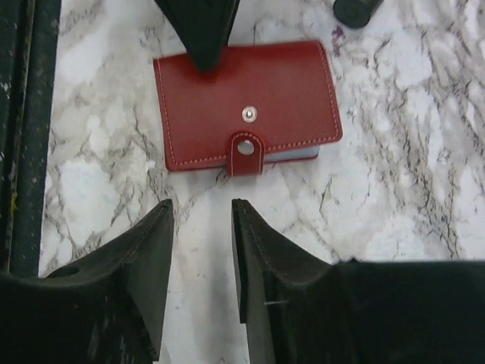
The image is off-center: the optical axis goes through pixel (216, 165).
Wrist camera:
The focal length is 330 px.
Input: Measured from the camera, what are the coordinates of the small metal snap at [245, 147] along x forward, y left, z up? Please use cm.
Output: [18.8, -1.6, 1.0]
